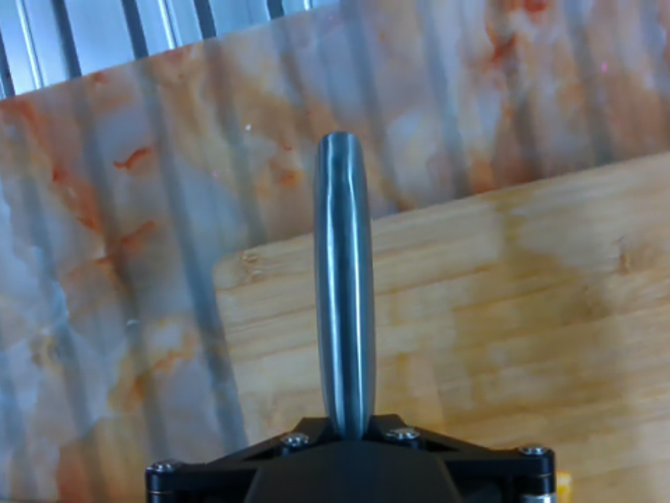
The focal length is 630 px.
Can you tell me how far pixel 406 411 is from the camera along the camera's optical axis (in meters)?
0.342

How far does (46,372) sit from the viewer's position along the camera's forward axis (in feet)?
1.220

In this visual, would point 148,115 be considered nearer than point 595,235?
No

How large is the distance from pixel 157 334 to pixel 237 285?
0.200ft

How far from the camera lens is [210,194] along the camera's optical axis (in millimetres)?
365

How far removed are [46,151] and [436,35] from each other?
0.232m

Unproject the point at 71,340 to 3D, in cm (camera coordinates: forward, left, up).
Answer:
(37.1, 15.2, -5.1)

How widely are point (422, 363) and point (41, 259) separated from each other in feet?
0.741

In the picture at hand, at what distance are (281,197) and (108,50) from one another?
0.130 m

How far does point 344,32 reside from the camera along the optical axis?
359 mm

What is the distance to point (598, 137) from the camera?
1.153 ft

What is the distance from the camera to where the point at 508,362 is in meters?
0.339

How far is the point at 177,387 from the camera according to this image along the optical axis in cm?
36.8

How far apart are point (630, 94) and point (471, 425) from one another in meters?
0.204

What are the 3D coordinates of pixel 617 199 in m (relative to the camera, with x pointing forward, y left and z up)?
(0.336, -0.152, 0.028)

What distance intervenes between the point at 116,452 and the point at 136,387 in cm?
3.9

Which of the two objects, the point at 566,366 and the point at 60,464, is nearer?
the point at 566,366

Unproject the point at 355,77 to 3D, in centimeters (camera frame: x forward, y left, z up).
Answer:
(35.9, -1.2, 9.9)

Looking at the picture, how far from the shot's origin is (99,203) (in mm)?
369

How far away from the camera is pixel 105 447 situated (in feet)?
1.215
